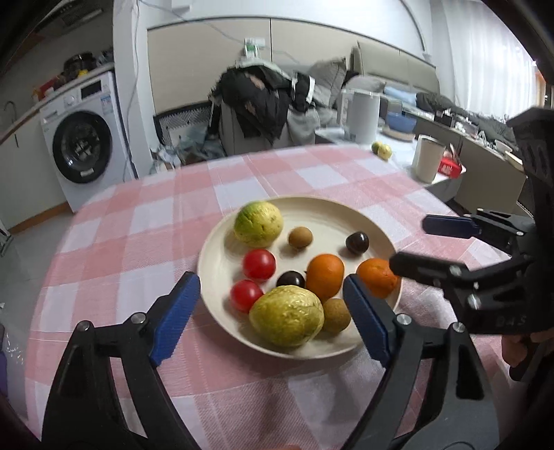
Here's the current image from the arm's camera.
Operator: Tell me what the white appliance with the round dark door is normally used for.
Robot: It is normally used for washing clothes.
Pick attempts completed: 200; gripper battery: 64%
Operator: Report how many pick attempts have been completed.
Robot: 200 pick attempts have been completed.
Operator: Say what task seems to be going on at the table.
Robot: Handling fruit on a plate
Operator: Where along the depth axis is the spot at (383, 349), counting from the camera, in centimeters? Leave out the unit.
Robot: 6.0
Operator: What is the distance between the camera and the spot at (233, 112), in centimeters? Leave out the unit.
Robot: 112.5
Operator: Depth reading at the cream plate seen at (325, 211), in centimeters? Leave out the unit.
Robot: 26.0
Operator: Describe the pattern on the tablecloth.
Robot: Pink and white checks
